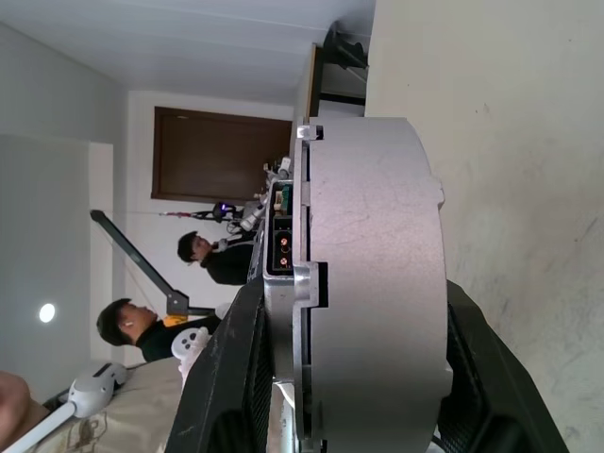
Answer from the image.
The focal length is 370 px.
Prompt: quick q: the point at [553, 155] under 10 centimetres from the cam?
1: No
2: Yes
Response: 1

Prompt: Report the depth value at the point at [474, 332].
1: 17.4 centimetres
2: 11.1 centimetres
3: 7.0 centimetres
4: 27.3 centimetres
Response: 3

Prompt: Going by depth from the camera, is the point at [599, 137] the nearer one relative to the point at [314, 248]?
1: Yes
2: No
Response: 2

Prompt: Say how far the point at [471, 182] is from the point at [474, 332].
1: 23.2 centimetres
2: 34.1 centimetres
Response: 1

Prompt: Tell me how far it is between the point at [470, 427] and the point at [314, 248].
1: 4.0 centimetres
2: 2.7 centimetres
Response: 1

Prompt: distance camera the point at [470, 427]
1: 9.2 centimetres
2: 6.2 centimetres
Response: 2

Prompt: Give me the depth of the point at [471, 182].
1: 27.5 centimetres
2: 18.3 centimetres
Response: 1

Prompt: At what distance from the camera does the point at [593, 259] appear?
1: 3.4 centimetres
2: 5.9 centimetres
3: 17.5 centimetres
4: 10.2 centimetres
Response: 3

